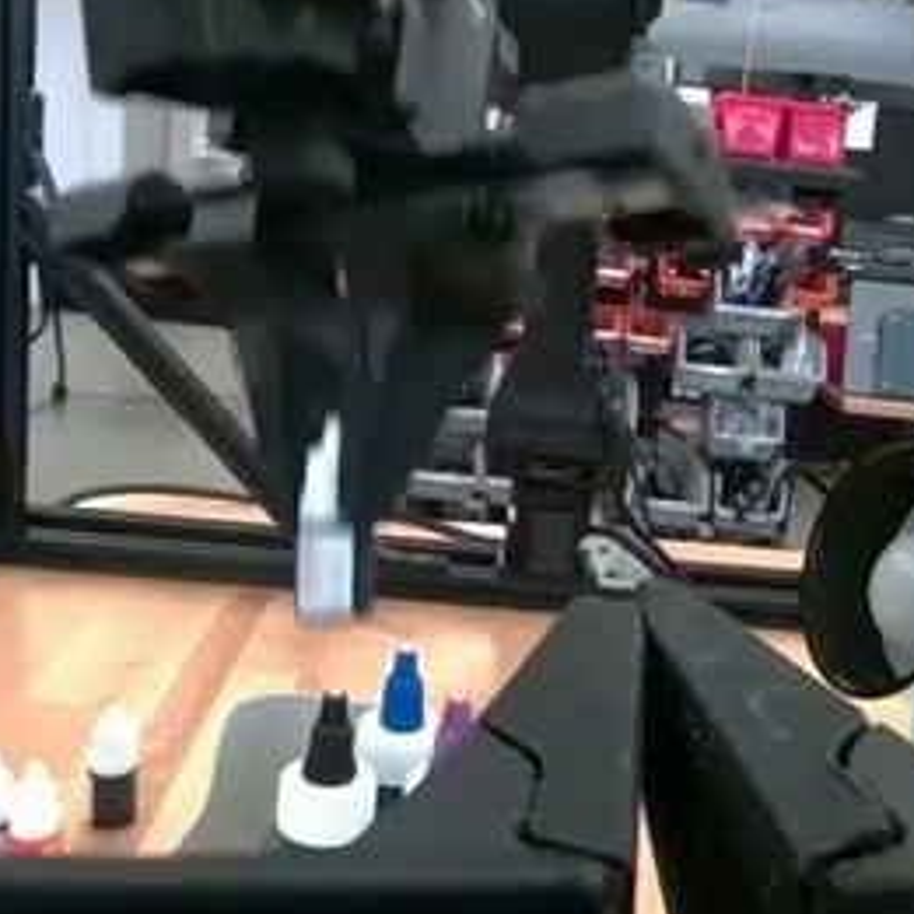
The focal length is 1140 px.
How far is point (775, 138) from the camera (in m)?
2.257
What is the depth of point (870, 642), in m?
0.491
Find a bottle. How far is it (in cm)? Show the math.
Location: (327, 551)
Edges: (329, 411), (329, 621)
Size in pixels = 621 - 411 = 210 px
Actual size ~ 5.2 cm
Distance = focal length * actual size / size in pixels = 1140 * 5.2 / 210 = 28.2 cm
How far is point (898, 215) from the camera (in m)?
4.702
